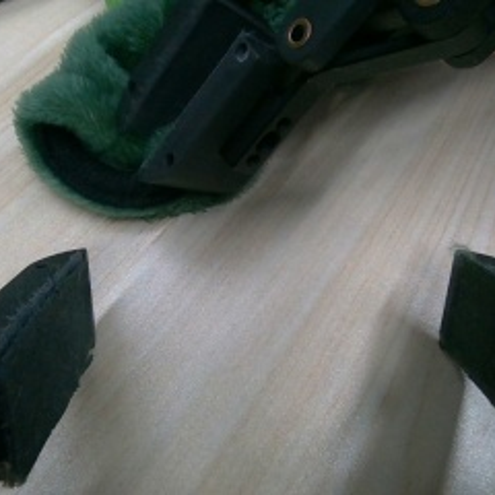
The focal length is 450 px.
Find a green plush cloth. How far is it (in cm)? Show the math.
Position in the image: (87, 157)
Edge pixels: (86, 27), (138, 218)
Size in the image = √((138 − 86)² + (218 − 27)²) = 198 px
Physical size ≈ 4.9 cm
Distance = focal length × physical size ÷ size in the image = 450 × 4.9 ÷ 198 = 11.1 cm
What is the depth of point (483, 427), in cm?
9.3
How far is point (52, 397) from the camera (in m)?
0.072
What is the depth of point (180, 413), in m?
0.095
